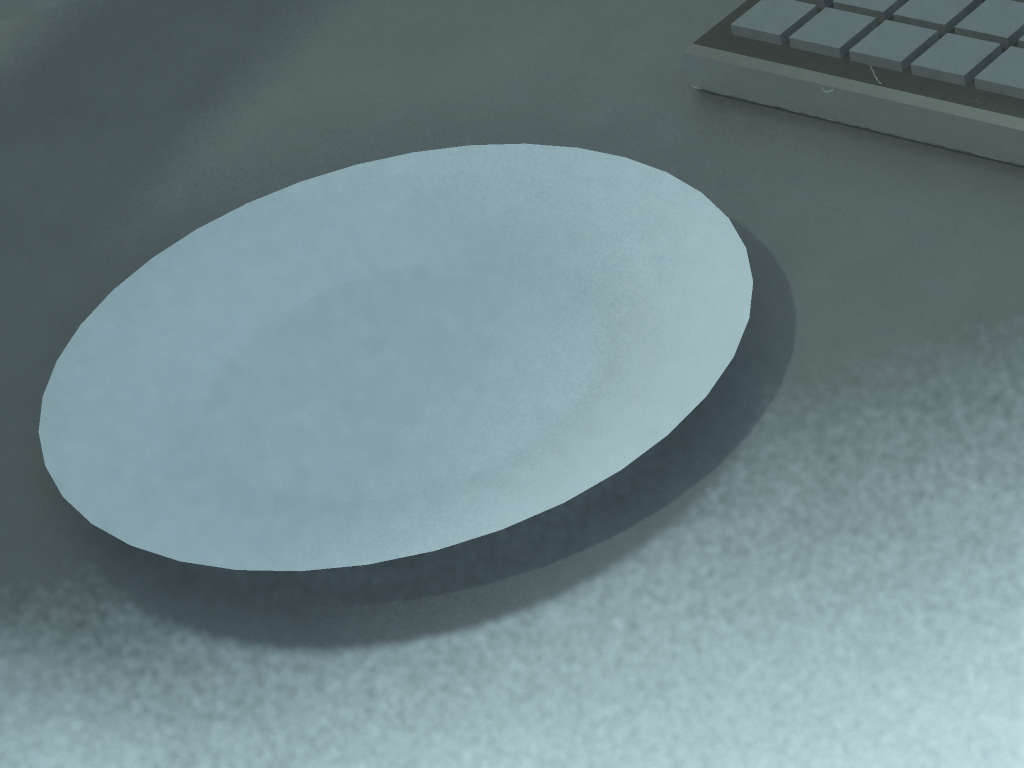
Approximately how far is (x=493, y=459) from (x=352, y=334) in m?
0.071

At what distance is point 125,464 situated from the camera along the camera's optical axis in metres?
0.768

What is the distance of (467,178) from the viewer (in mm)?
839

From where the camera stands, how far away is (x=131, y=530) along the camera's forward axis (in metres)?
0.741

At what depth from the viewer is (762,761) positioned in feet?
2.150

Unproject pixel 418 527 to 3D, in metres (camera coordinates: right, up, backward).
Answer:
(-0.020, -0.031, -0.722)

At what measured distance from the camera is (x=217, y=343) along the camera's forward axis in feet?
2.664

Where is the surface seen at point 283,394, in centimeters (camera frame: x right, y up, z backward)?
(-5.4, -0.2, -79.1)

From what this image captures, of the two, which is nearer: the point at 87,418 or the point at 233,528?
the point at 233,528

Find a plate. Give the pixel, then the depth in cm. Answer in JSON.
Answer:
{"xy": [395, 357], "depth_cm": 79.4}

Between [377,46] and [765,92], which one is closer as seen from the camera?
[765,92]

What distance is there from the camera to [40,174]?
914mm

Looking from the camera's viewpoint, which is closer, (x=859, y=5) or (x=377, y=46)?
(x=859, y=5)

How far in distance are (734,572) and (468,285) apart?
5.40 inches

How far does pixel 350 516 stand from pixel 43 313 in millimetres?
153

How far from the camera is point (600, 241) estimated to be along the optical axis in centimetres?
80.6

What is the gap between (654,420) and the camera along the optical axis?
28.89 inches

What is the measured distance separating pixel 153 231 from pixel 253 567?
0.179 meters
